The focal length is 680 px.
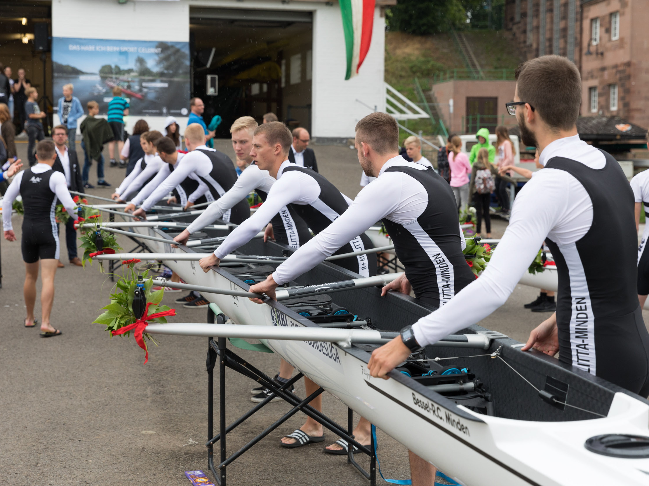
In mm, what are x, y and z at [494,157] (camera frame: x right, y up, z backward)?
(3390, 1716, -13534)

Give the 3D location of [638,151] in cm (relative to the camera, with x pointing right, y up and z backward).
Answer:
(1505, 439, -3241)

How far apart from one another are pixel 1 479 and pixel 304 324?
80.7 inches

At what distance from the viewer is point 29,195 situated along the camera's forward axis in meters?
7.27

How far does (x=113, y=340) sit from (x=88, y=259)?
1157 millimetres

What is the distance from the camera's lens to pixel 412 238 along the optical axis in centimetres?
354

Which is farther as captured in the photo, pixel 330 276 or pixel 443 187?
pixel 330 276

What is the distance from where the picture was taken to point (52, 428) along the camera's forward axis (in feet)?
15.3

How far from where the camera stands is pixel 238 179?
19.2 feet

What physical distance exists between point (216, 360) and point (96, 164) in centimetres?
1453

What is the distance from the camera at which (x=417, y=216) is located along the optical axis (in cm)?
343

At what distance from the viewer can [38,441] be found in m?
4.43

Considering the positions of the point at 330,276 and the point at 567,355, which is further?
the point at 330,276

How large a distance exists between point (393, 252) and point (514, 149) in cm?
902

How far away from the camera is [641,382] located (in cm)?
244

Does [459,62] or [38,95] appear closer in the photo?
[38,95]

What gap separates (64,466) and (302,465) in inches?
55.9

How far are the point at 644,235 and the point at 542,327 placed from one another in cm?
341

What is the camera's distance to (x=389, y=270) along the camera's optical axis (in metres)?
10.6

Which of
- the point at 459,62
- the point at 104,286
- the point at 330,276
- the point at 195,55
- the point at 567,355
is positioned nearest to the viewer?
the point at 567,355

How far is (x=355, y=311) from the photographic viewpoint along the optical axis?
4.44 metres

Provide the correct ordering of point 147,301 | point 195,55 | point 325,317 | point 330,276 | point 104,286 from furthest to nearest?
point 195,55 → point 104,286 → point 330,276 → point 325,317 → point 147,301

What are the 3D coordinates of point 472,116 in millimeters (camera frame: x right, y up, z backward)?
(8010, 6843, -36576)
